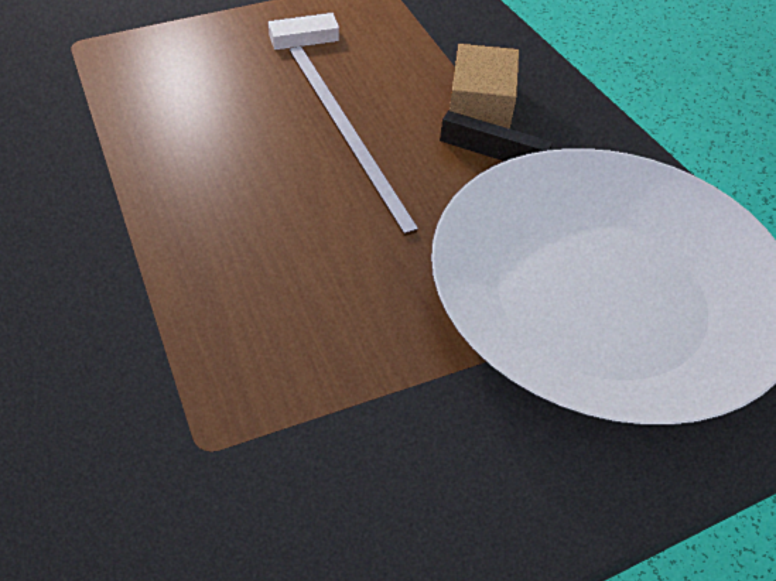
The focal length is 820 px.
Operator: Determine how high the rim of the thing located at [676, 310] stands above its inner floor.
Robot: Approx. 3.1cm.
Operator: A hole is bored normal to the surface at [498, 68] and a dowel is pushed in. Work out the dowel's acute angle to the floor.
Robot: Approx. 90 deg.
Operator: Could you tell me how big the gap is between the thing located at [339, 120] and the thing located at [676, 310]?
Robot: Approx. 3.3cm.
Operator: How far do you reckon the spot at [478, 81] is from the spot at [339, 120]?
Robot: Approx. 12.9cm.
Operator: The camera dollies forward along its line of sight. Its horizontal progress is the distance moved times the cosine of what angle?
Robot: Approx. 50 deg.
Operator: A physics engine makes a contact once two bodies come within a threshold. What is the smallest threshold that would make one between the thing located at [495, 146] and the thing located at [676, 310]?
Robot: Approx. 1.2cm.
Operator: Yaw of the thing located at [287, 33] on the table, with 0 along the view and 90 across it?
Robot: Approx. 70 deg.
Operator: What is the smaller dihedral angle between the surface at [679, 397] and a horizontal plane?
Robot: Approx. 27 deg.
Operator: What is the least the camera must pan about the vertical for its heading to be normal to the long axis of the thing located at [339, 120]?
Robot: Approx. 66 deg.
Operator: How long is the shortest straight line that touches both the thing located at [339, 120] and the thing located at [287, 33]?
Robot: Approx. 0.7cm.
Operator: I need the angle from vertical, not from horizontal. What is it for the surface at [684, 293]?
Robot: Approx. 90 deg.
